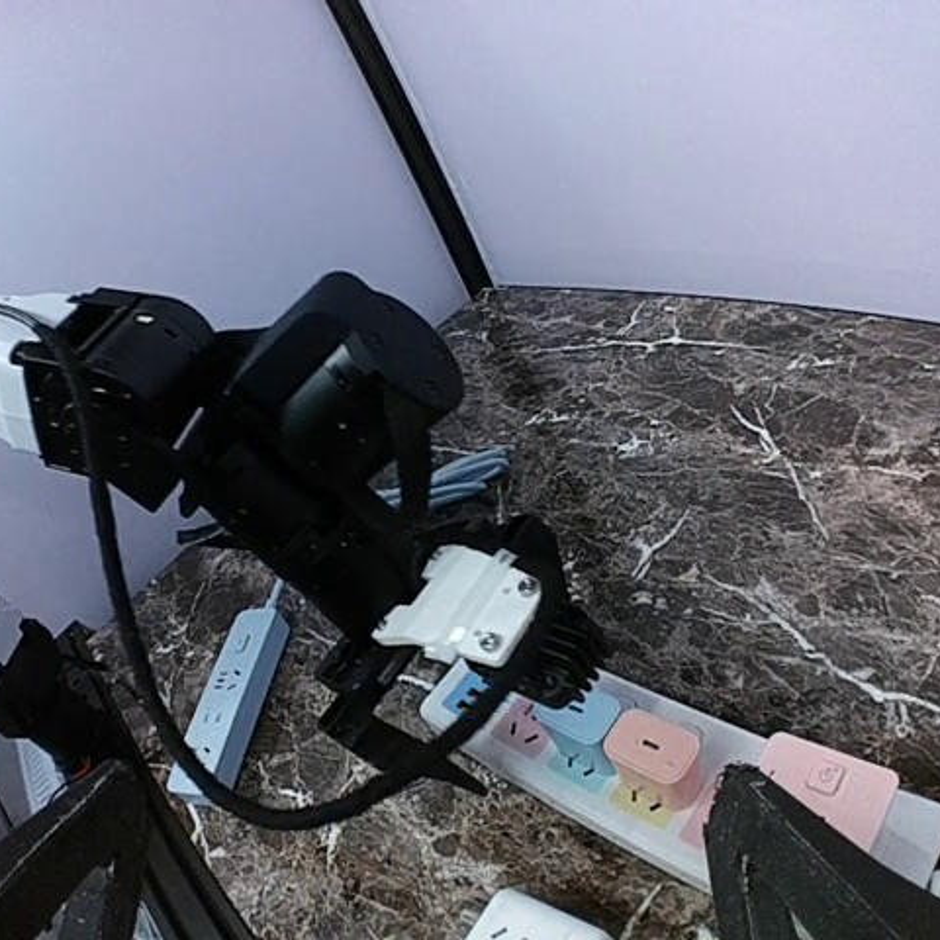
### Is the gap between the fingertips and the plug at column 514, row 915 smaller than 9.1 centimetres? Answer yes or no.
No

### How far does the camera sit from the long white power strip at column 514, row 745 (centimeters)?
34.9 centimetres

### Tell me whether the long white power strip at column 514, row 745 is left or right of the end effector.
Right

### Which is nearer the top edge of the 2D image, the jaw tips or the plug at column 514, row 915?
The jaw tips

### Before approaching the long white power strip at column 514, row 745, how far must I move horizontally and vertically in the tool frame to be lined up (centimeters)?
4.6 centimetres to the right, 19.9 centimetres down

